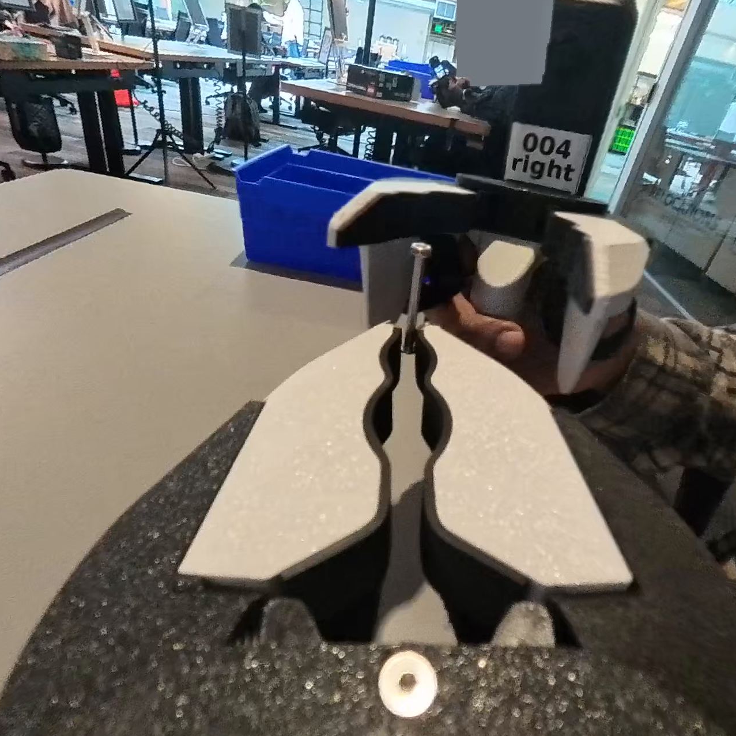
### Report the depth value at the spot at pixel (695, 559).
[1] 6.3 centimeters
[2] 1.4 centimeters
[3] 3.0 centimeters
1

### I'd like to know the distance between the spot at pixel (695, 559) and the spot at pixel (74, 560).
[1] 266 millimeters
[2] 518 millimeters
1

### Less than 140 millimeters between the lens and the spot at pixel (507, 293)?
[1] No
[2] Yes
1

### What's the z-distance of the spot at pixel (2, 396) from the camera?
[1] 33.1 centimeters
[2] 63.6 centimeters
1

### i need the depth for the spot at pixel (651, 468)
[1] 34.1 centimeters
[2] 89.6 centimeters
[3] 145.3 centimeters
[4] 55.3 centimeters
1

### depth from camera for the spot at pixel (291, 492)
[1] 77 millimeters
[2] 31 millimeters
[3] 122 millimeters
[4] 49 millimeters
1

